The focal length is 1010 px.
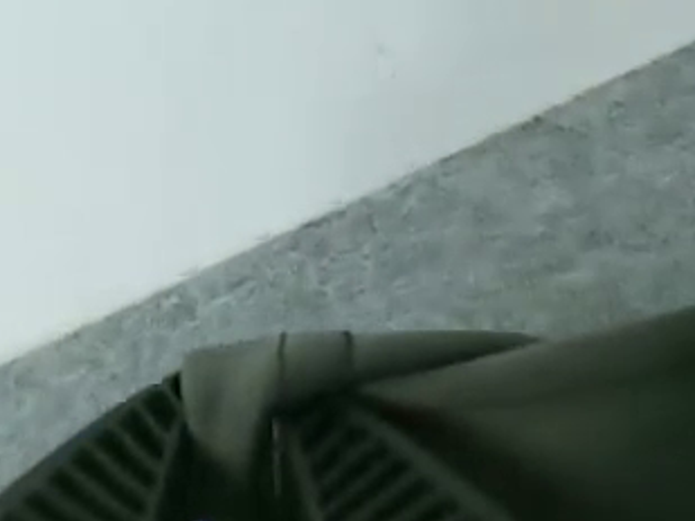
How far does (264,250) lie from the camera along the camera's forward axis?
29.3cm

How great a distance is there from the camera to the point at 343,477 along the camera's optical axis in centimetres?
10.9

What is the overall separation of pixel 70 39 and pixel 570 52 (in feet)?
0.450

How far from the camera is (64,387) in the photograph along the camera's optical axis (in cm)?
28.6

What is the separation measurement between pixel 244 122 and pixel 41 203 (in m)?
0.060

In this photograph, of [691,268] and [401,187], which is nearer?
[691,268]

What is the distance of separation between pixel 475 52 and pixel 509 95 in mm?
18

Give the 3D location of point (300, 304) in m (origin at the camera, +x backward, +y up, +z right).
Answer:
(-0.275, -0.012, -0.013)

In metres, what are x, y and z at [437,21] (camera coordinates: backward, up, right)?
(-0.271, 0.064, 0.024)

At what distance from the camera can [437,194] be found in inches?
11.12

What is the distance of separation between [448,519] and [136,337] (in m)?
0.201

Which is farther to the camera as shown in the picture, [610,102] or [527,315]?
[610,102]

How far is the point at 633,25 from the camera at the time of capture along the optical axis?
11.25 inches

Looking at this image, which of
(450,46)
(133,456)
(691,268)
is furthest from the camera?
(450,46)

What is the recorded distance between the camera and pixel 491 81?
28.6 cm

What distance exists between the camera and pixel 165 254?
293mm

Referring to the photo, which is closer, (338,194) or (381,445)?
(381,445)

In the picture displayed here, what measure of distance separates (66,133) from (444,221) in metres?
0.104

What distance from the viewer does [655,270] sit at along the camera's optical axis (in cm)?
24.4

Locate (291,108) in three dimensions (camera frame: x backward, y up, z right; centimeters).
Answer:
(-27.6, 4.2, -1.5)

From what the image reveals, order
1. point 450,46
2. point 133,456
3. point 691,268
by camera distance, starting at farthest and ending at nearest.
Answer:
point 450,46, point 691,268, point 133,456

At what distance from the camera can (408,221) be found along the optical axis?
28.0cm

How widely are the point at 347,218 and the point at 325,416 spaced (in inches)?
6.79
